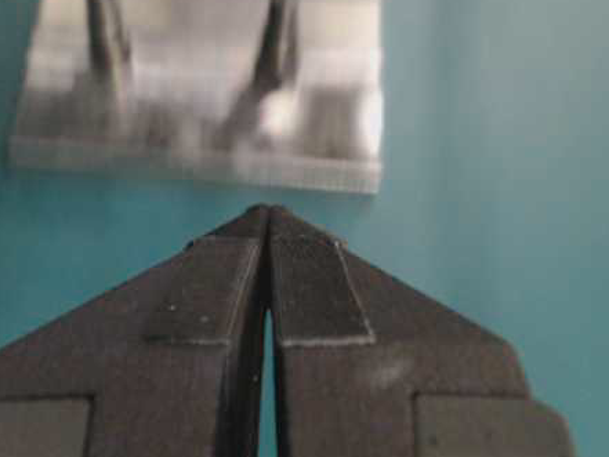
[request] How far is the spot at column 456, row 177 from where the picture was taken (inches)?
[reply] 15.0
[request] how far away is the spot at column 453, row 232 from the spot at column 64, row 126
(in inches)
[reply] 6.5
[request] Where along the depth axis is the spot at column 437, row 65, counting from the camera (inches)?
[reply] 16.1
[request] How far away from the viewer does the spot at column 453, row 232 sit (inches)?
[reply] 14.5
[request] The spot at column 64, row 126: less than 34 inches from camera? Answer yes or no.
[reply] yes
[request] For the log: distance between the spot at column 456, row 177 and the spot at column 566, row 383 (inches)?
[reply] 3.8
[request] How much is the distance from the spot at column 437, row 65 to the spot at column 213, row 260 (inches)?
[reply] 12.3
